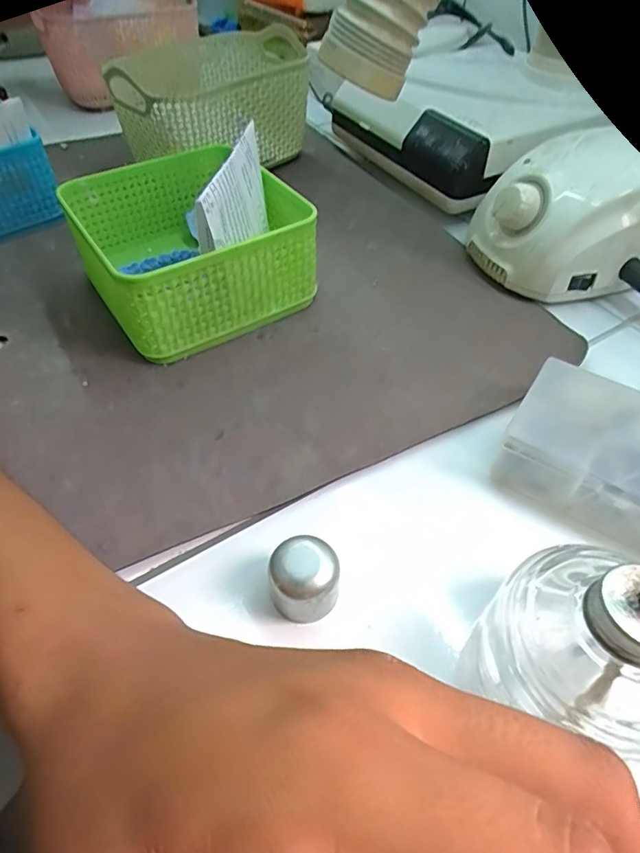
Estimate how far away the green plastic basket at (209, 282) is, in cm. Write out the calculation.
Edge pixels: (92, 286), (313, 205)
True span ≈ 15.7 cm
Span in the image = √((313 - 92)² + (286 - 205)²) = 235 px
Focal length ≈ 520 px
Distance = focal length × true span / span in the image = 520 × 15.7 / 235 = 34.7 cm
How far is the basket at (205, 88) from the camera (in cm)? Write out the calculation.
Edge pixels: (103, 80), (309, 80)
True span ≈ 18.5 cm
Span in the image = 309 - 103 = 206 px
Distance = focal length × true span / span in the image = 520 × 18.5 / 206 = 46.7 cm
